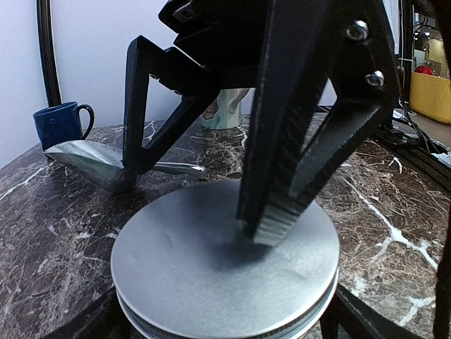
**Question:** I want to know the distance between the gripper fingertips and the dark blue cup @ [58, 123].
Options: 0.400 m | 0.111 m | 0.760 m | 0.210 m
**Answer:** 0.400 m

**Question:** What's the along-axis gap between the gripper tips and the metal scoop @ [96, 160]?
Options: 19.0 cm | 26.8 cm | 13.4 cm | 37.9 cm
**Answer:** 13.4 cm

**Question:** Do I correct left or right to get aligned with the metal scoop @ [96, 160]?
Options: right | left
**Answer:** left

